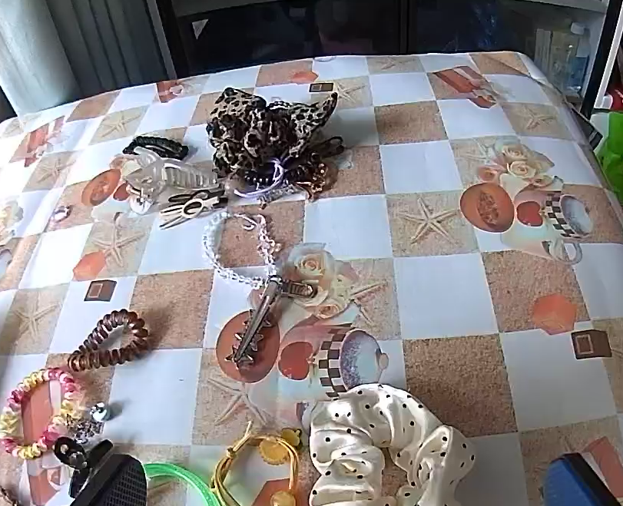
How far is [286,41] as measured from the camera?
93.5cm

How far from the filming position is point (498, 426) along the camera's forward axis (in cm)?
24.1

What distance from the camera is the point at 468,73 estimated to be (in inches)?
19.32

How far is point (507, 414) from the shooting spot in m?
0.244

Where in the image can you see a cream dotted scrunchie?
[387, 469]

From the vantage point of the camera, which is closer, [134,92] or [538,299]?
[538,299]

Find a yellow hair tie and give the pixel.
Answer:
(260, 477)

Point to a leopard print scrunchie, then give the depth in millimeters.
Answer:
(268, 124), 381 millimeters

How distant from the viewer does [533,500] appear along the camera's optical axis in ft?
0.685

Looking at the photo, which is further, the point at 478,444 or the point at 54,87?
the point at 54,87

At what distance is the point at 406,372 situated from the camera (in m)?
0.272

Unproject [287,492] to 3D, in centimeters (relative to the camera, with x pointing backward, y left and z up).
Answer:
(-22.8, 1.4, -12.6)

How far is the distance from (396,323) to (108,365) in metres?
0.198

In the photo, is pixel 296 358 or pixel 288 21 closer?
pixel 296 358

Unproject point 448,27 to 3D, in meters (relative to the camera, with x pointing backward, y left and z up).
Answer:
(-0.848, -0.262, 0.463)

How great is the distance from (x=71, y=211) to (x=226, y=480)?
1.009ft

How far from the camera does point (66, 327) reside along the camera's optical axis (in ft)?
1.069

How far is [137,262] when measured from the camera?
1.174ft

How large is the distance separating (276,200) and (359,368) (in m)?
0.165

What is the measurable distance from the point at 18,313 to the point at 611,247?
1.565ft
